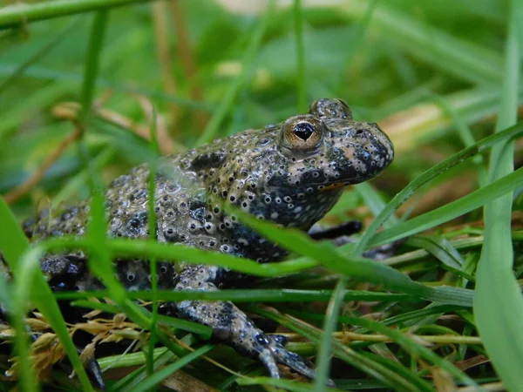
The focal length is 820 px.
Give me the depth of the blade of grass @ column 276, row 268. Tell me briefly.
Roughly 8.5 centimetres.

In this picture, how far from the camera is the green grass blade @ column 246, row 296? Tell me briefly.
Estimated at 9.5 centimetres.

